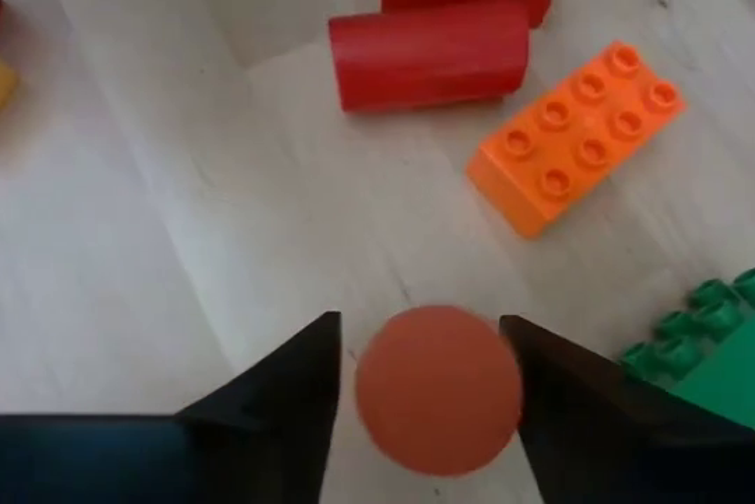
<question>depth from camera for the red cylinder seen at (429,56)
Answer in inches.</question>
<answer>The depth is 5.4 inches.</answer>
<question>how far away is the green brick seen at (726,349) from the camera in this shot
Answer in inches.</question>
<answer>It's 4.3 inches away.</answer>
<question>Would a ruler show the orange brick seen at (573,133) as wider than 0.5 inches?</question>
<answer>yes</answer>
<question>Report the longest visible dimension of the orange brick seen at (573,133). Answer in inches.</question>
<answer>2.6 inches.</answer>
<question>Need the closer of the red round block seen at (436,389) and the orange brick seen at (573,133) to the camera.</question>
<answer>The red round block is closer to the camera.</answer>
